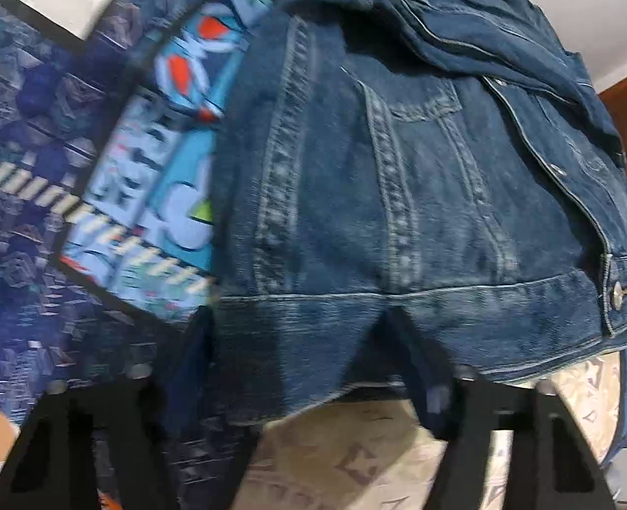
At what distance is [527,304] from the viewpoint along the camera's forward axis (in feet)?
0.393

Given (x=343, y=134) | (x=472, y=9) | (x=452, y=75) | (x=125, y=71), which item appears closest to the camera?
(x=125, y=71)

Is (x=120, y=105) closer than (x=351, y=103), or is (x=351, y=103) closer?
(x=120, y=105)

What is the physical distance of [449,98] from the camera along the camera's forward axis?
0.171 meters

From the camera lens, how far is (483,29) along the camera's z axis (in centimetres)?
19.9

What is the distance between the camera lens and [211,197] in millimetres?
120

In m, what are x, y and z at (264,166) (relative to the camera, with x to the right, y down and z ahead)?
(-0.019, -0.035, 0.115)

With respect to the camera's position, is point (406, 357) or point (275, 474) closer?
point (406, 357)

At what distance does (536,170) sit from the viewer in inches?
6.28

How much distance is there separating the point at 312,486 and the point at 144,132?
0.556 feet

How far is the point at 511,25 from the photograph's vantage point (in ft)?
0.743

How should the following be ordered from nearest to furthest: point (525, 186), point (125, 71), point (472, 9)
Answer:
point (125, 71) < point (525, 186) < point (472, 9)

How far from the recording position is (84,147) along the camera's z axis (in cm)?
8.8

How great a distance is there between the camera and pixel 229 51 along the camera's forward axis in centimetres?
10.9

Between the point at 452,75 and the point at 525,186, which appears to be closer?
the point at 525,186

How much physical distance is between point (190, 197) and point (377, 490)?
0.162m

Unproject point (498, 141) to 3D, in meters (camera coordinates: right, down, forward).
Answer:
(0.127, -0.074, 0.168)

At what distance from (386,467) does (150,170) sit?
0.170 metres

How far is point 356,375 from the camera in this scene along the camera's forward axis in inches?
4.14

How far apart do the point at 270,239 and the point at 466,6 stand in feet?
1.089

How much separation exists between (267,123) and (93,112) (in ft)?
0.234

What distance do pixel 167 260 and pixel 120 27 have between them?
97mm

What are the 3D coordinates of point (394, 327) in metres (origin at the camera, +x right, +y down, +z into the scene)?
(0.027, 0.025, 0.099)
